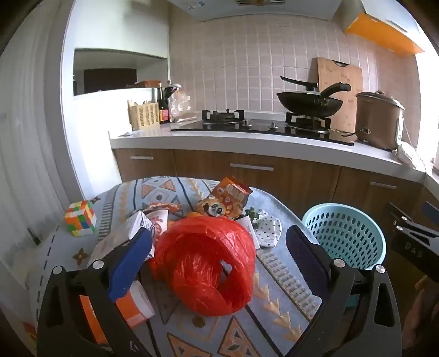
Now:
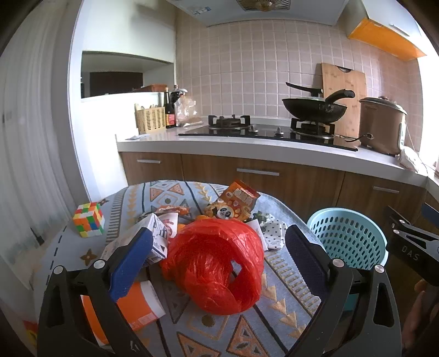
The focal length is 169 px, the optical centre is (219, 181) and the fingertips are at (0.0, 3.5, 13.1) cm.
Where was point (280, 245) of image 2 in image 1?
[273, 242]
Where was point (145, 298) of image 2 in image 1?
[133, 299]
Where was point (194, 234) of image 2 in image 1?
[181, 233]
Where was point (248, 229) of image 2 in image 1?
[238, 227]
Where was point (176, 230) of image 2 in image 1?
[166, 227]
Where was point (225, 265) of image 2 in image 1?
[214, 265]
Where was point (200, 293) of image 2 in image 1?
[189, 295]
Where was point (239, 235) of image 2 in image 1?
[227, 233]
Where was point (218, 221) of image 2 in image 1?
[206, 219]
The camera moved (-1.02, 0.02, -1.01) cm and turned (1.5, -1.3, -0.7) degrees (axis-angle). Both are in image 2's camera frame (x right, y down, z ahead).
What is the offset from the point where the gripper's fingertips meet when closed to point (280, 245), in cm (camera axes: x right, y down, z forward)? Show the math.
Match in image 1: (273, 242)
Lens distortion: too large to triangulate
Estimated depth ≈ 27.3 cm
Right of the camera ≈ 10.8 cm
Down from the camera ≈ 11.3 cm
From the fingertips = (right, down, depth) − fingertips = (10.8, 11.3, 27.3) − (0.0, 3.5, 13.1) = (10.8, 7.8, 14.2) cm
Would closing now pinch that exact spot? no
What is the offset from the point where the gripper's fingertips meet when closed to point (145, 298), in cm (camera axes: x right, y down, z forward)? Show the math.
Match in image 1: (133, 299)
Lens distortion: too large to triangulate
Estimated depth ≈ 14.6 cm
Right of the camera ≈ -8.6 cm
Down from the camera ≈ 13.5 cm
From the fingertips = (right, down, depth) − fingertips = (-8.6, 13.5, 14.6) − (0.0, 3.5, 13.1) = (-8.6, 10.0, 1.5) cm
Would closing now pinch that exact spot? no
